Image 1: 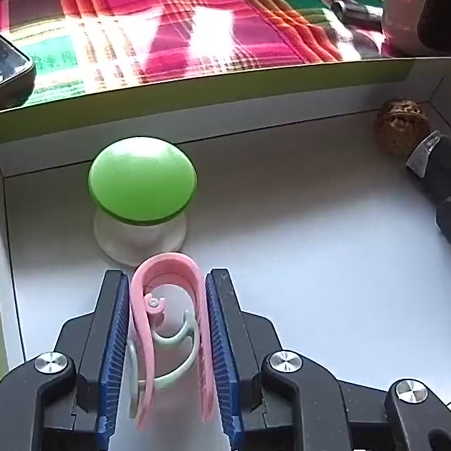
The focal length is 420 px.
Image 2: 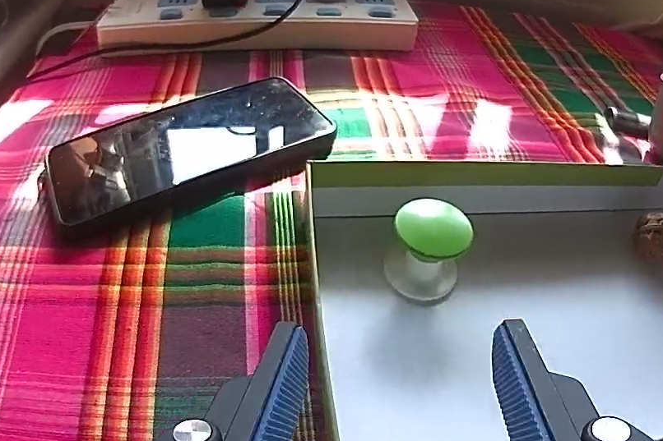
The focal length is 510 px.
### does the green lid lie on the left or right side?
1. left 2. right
2. right

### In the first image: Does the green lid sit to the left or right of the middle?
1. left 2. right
1. left

